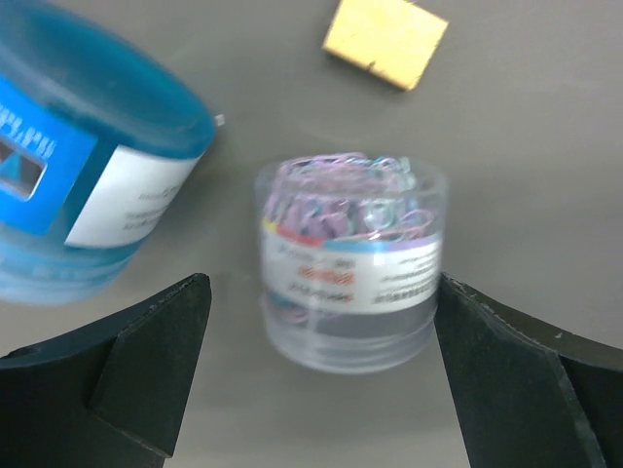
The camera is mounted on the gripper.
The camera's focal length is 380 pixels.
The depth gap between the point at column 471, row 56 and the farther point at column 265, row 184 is 1 inch.
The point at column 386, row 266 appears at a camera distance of 4 inches.
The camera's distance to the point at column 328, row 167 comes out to 5 inches.
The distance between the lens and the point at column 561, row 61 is 5 inches.
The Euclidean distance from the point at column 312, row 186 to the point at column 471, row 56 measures 3 inches.
